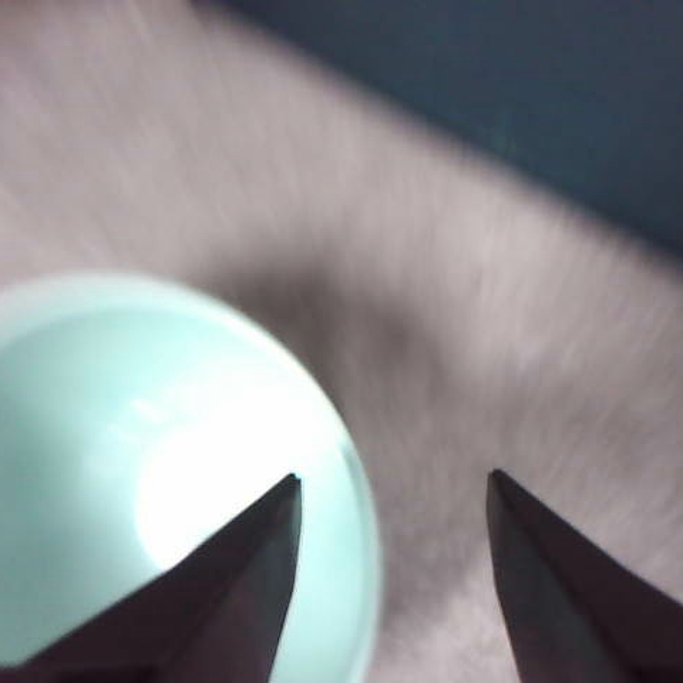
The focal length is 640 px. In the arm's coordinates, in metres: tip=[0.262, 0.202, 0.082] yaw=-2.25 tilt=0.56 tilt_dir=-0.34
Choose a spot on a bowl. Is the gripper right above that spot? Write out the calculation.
Bowl: at (94, 470)
Where the gripper would land: (435, 476)
Gap right in the image ≈ -0.098 m
Gap up in the image ≈ 0.000 m
Image right, in the arm's axes = (cos(yaw), sin(yaw)) = (cos(-2.25), sin(-2.25)) = (-0.628, -0.778)
Image up, in the arm's axes = (-sin(yaw), cos(yaw)) = (0.778, -0.628)
Move = gap right · image right + gap up · image up = -0.098 · (-0.628, -0.778) + 0.000 · (0.778, -0.628) = (0.062, 0.076) m
Goal = tip + move = (0.262, 0.202) + (0.062, 0.076) = (0.324, 0.278) m
Distance to move = √(0.062² + 0.076²) = 0.098 m
Lined up (within 0.02 m)? 0.098 ≥ 0.02, so no
